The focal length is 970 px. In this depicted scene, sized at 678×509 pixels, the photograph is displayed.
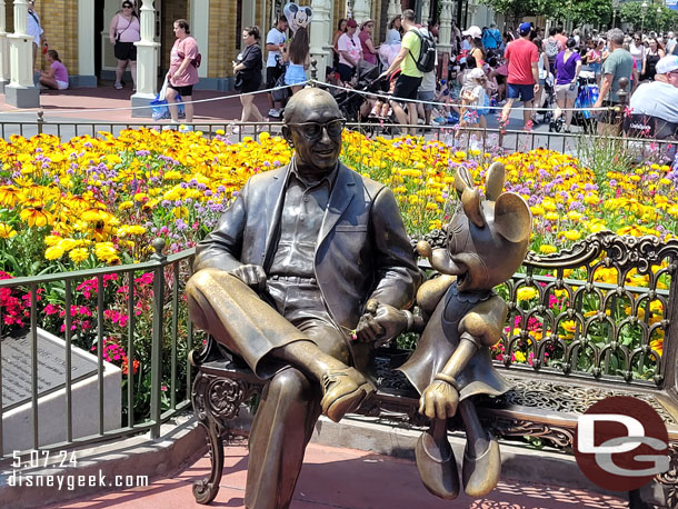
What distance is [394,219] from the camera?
4.04 m

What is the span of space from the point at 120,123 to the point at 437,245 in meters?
5.06

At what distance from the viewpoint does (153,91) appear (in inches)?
689

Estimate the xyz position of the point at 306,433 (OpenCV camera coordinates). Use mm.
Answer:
(-121, 665, 3586)

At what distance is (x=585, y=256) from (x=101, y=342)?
2.22 meters

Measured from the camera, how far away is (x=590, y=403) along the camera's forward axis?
403cm

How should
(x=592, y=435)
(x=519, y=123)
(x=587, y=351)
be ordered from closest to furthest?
1. (x=592, y=435)
2. (x=587, y=351)
3. (x=519, y=123)

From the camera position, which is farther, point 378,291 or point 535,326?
point 535,326

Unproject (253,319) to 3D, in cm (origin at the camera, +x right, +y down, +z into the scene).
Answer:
(-32, 24, 361)

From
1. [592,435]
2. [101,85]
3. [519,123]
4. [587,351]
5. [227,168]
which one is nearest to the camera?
[592,435]

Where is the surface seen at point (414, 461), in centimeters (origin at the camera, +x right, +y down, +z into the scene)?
(36, 98, 460)

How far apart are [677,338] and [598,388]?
16.8 inches

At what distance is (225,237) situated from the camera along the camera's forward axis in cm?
411

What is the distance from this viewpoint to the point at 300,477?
4402 mm

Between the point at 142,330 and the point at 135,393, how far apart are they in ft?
1.06

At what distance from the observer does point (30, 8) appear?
19.0m

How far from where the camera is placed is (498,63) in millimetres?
22188

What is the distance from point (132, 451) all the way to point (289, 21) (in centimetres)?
1472

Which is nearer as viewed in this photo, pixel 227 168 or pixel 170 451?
pixel 170 451

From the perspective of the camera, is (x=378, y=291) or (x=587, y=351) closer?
(x=378, y=291)

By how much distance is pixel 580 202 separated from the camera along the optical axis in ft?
21.4

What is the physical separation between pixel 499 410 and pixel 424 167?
12.4ft

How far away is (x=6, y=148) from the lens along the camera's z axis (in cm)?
720
